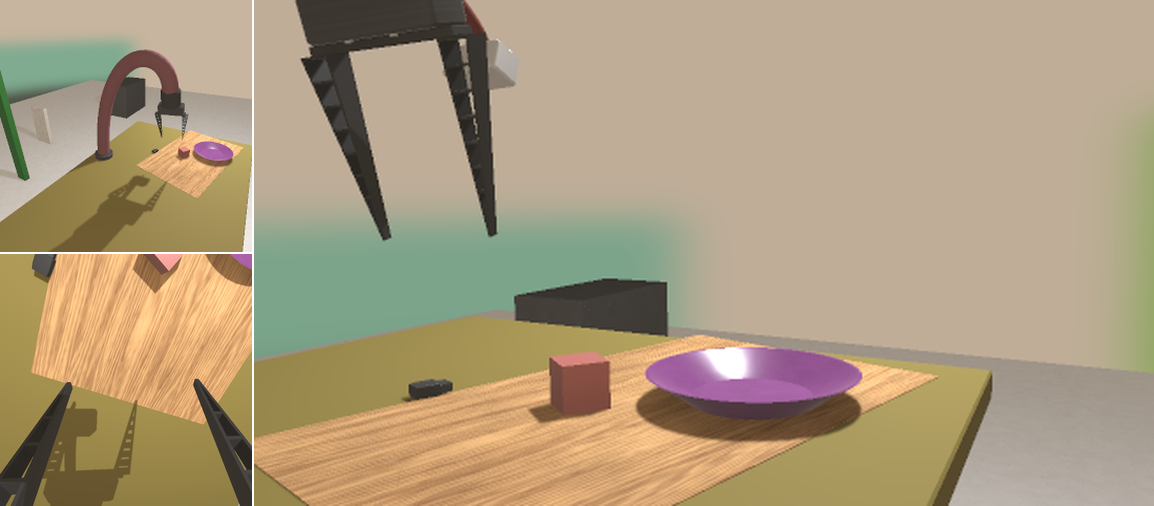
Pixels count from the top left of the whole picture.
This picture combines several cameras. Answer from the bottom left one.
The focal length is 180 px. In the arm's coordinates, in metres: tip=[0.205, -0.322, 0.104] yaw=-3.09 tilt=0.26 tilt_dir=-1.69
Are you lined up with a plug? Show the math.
Plug: at (44, 259)
Spot straight below the gripper: (127, 338)
Gap right in the picture ≈ -0.091 m
Gap up in the picture ≈ 0.096 m
Picture right, in the arm's axes = (cos(yaw), sin(yaw)) = (cos(-3.09), sin(-3.09)) = (-0.999, -0.052)
Picture up, in the arm's axes = (-sin(yaw), cos(yaw)) = (0.052, -0.999)
Move = gap right · picture right + gap up · picture up = -0.091 · (-0.999, -0.052) + 0.096 · (0.052, -0.999) = (0.096, -0.091) m
Goal = tip + move = (0.205, -0.322) + (0.096, -0.091) = (0.301, -0.413) m
Length of the move = √(0.096² + (-0.091)²) = 0.132 m
Lined up (within 0.02 m)? 0.132 ≥ 0.02, so no
